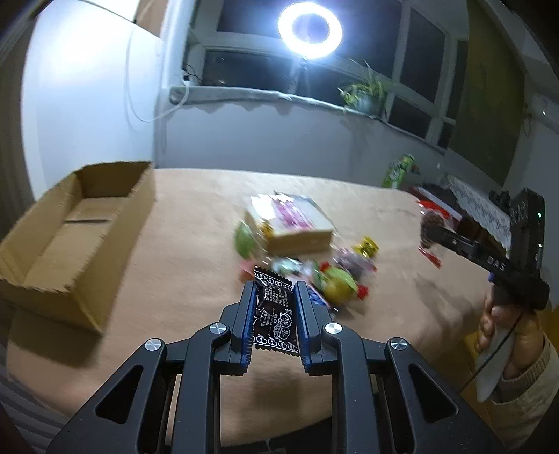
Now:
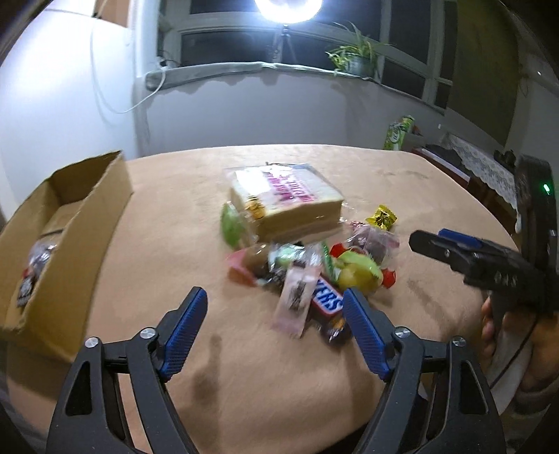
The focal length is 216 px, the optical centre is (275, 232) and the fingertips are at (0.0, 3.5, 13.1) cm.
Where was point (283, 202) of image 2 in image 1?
[287, 227]
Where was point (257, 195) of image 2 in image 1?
[268, 219]
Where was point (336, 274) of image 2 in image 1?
[323, 285]
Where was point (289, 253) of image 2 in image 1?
[288, 265]
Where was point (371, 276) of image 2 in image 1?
[348, 288]
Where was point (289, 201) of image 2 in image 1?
[292, 226]
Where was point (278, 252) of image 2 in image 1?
[280, 264]
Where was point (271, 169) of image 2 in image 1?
[279, 198]
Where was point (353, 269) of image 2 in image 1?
[336, 282]
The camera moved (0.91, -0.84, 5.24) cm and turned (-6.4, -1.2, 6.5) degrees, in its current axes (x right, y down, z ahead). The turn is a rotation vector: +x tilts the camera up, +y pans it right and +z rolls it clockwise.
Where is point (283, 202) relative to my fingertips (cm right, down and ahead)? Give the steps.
Same point in image 1: (287, 227)
Lens distortion: small
Corrected for the turn = (287, 227) rotated by (6.4, 1.2, -6.5) degrees = (290, 201)
Disparity in x = 290 - 283 = 7 px, too small to triangulate
Depth by eye ~ 18.7 cm
Right of the camera = (x - centre x) * depth / focal length = (283 - 275) * 18.7 / 216 = 0.7 cm
Down from the camera = (y - centre y) * depth / focal length = (202 - 232) * 18.7 / 216 = -2.6 cm
From the fingertips = (right, down, depth) - fingertips = (0.7, -2.6, 18.7) - (0.0, 3.5, 13.1) = (0.7, -6.1, 5.6) cm
Is that point where the fingertips would close? no
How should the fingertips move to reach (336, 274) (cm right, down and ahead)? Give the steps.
Same point in image 1: (323, 285)
Lens distortion: small
Corrected for the turn = (323, 285) rotated by (6.4, 1.2, -6.5) degrees = (331, 254)
Disparity in y = 254 - 274 = -20 px
Pixels from centre = 254 - 232 = 22 px
Depth = (focal length * move down - pixels from centre * move ahead) / disparity = (216 * (-0.84) - 22 * 5.24) / (-20) = (-181.44 - 115.28) / (-20) = -296.72 / (-20) = 14.8 cm
Right of the camera ~ 4.4 cm
Down from the camera ~ 3.0 cm
From the fingertips = (right, down, depth) - fingertips = (4.4, 3.0, 14.8) - (0.0, 3.5, 13.1) = (4.4, -0.5, 1.7) cm
Is that point where the fingertips would close? no
